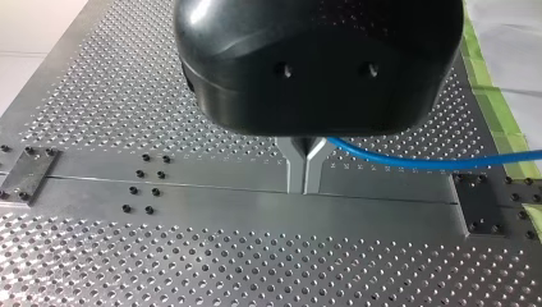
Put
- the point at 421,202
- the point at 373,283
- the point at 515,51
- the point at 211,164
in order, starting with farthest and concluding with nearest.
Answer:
1. the point at 515,51
2. the point at 211,164
3. the point at 421,202
4. the point at 373,283

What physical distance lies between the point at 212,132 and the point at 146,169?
0.12 metres

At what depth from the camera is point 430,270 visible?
0.47 metres

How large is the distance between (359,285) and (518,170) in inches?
12.44

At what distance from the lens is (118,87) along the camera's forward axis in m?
0.68

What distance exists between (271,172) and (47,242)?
0.30 m

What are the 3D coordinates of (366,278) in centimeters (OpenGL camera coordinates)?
(10.8, -13.3, -46.1)

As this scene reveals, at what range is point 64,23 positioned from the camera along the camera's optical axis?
1671 mm

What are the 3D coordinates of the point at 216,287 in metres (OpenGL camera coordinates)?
(-0.069, -0.142, -0.455)

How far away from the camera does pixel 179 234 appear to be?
1.625 ft

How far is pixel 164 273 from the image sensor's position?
1.522 feet

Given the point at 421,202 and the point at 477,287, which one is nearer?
the point at 477,287

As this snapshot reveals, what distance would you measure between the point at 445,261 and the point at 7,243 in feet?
1.78

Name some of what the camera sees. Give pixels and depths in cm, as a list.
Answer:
- perforated bench [159,269]: 46.3 cm

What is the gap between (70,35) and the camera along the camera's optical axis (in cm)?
78.0

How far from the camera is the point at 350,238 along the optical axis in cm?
49.6

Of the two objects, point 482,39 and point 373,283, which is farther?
point 482,39

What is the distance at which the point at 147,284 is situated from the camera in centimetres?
45.1
